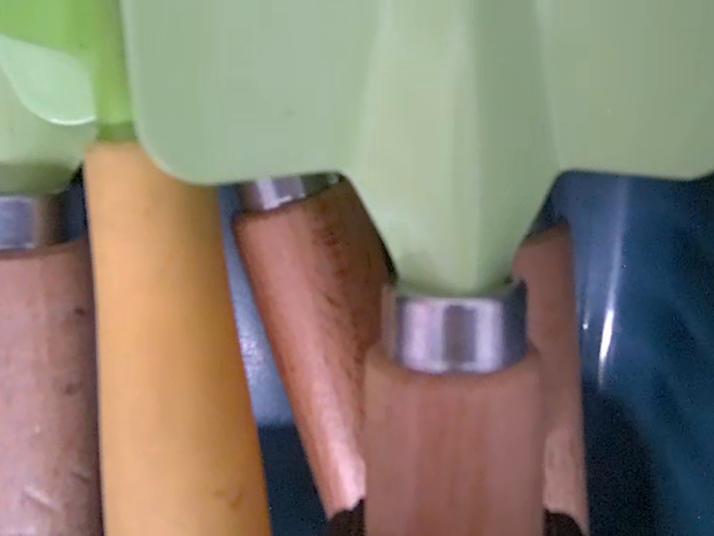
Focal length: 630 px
Seen from the camera, the spot at (157, 306) lies at a depth of 3.8 in.
Of the spot at (395, 446) and the spot at (155, 471), the more remote from the camera is the spot at (155, 471).
The range from the camera to the spot at (502, 493) is 2.9 in.
The distance between the lens and the spot at (11, 309) is 4.4 in.
The spot at (458, 152) has a depth from the camera of 2.7 in.
